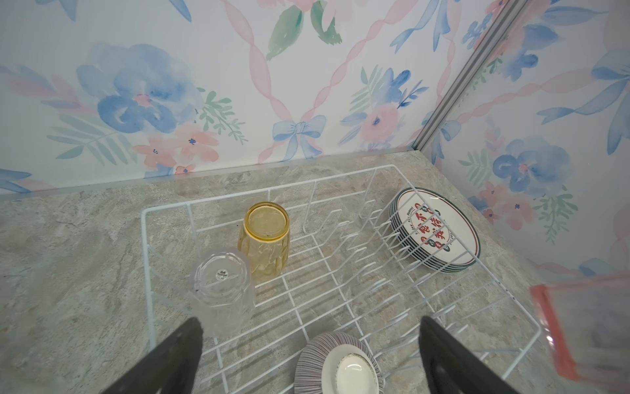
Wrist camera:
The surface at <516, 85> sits 57.6 cm from the camera.
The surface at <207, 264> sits 24.9 cm from the camera.
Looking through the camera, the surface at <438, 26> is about 51.3 cm away.
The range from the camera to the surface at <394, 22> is 45.9 cm.
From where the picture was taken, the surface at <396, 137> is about 75.5 cm away.
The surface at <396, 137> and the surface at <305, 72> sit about 43.5 cm from each other.
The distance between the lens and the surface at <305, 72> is 44.9 cm.
